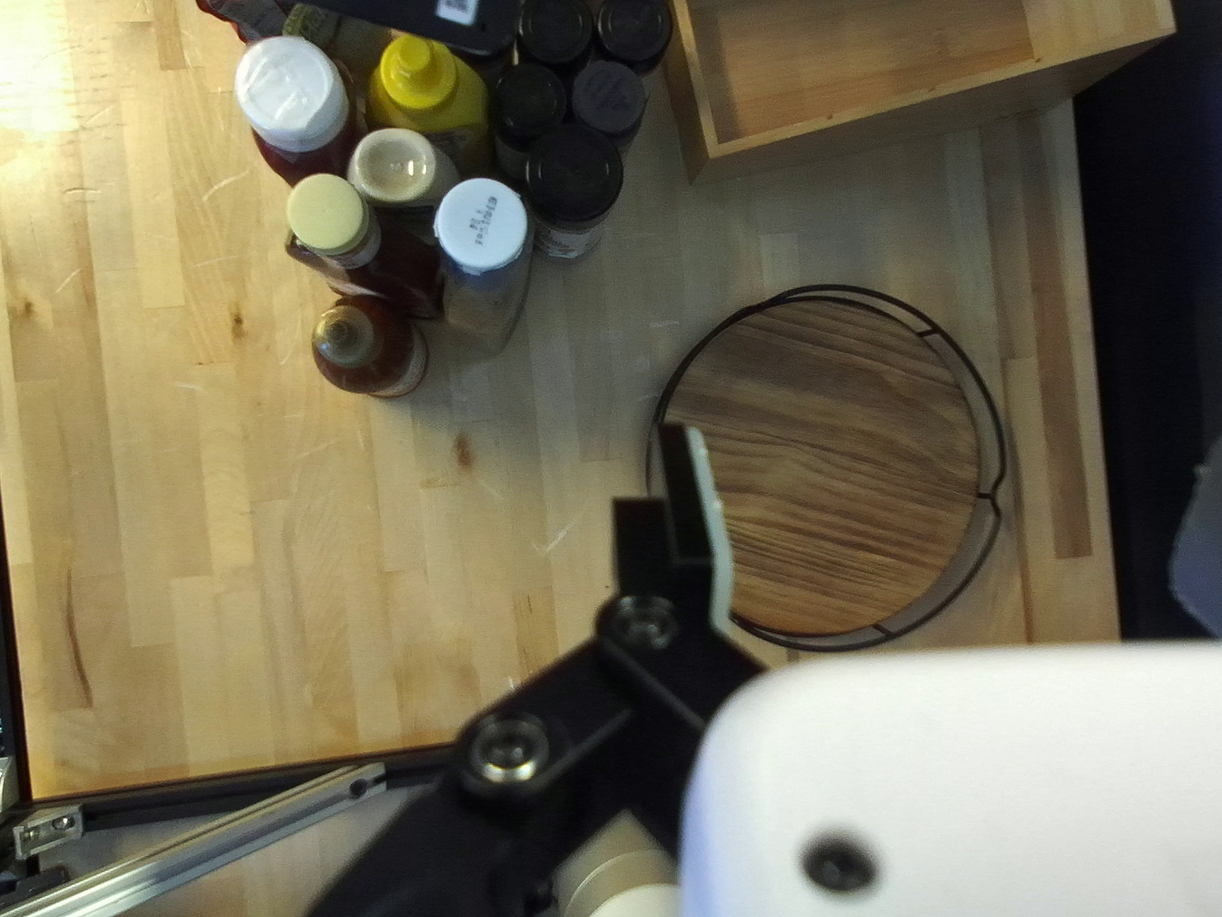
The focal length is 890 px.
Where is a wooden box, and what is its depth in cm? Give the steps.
Pixel: (806, 77)
Opposite edges: (670, 90), (1079, 90)
Apparent size = 1079 - 670 = 409 px
Actual size ≈ 27.3 cm
Depth = focal length * actual size / apparent size = 890 * 27.3 / 409 = 59.4 cm
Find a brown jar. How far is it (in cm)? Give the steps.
Pixel: (371, 355)
Opposite edges: (343, 388), (395, 314)
Apparent size = sqrt((395 - 343)^2 + (388 - 314)^2) = 90 px
Actual size ≈ 5.0 cm
Depth = focal length * actual size / apparent size = 890 * 5.0 / 90 = 49.4 cm
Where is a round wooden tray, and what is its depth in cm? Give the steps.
Pixel: (818, 390)
Opposite edges: (784, 301), (906, 629)
Apparent size = sqrt((906 - 784)^2 + (629 - 301)^2) = 350 px
Actual size ≈ 24.4 cm
Depth = focal length * actual size / apparent size = 890 * 24.4 / 350 = 62.0 cm
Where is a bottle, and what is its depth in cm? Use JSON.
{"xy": [382, 266], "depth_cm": 45.4}
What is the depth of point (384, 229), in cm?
46.9
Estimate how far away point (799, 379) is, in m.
0.61
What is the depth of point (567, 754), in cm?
9.5
